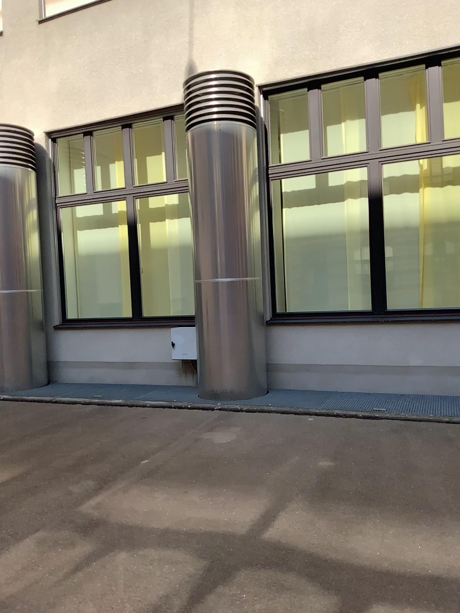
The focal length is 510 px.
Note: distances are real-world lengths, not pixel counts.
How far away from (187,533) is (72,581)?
629 millimetres

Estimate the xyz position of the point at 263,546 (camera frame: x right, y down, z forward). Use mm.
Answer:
(165, 1219, 2576)

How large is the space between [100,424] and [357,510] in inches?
110

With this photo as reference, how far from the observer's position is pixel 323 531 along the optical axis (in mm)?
2686

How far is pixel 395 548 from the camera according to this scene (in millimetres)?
2504

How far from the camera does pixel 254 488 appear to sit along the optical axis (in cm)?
327

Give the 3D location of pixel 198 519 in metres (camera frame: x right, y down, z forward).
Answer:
(-0.18, 1.22, 2.89)

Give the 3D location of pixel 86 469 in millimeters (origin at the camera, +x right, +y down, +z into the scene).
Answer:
(-1066, 1214, 3758)

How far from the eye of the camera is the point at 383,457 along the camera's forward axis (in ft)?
12.0

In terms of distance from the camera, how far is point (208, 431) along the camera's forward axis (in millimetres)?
4520

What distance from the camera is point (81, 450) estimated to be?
13.7 feet

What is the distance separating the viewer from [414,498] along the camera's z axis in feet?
9.91

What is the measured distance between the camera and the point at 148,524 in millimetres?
2869

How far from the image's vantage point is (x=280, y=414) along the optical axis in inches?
193
